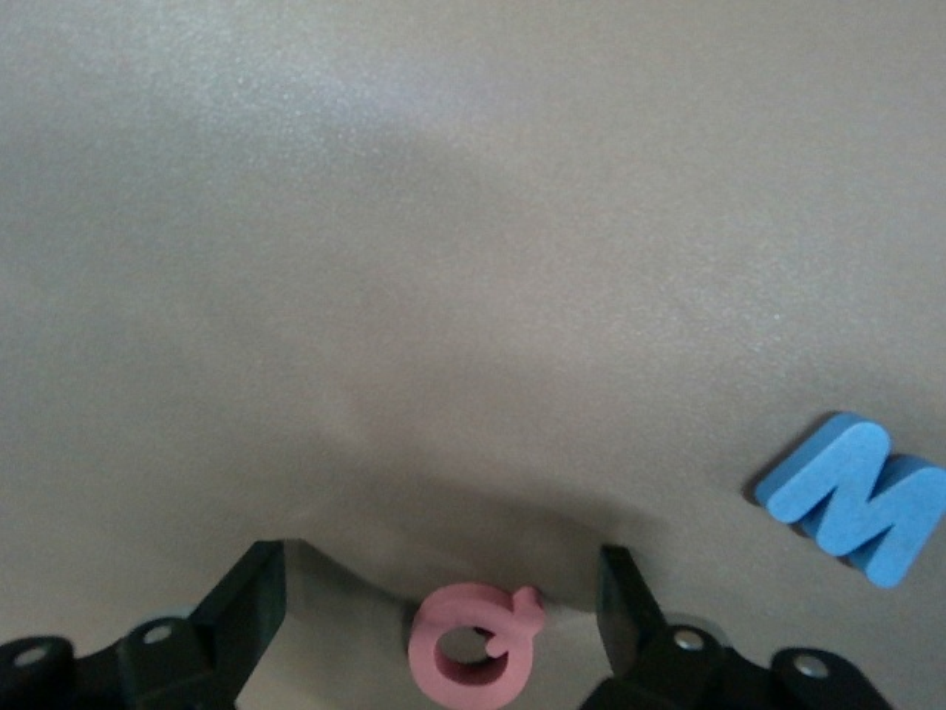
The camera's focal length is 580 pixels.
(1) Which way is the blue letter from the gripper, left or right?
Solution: Right.
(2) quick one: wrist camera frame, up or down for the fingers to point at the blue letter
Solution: Go up.
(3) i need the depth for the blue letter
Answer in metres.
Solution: Roughly 0.133m from the viewpoint.
